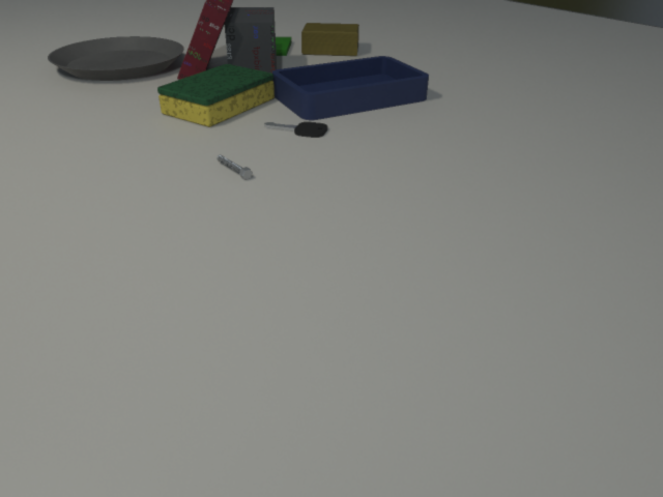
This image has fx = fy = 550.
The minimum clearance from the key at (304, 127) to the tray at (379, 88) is 0.012 metres.
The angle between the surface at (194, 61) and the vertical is 0°.
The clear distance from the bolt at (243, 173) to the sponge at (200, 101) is 0.071 metres.
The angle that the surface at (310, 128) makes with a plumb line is 88°.
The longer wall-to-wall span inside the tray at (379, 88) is 0.123 metres.
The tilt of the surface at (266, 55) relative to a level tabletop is 90°.
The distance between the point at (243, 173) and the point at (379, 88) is 0.183 metres.
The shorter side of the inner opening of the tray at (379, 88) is 0.072 metres.
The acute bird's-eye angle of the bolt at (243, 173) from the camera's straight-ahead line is 42°.
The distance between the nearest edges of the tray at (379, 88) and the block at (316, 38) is 0.089 metres.
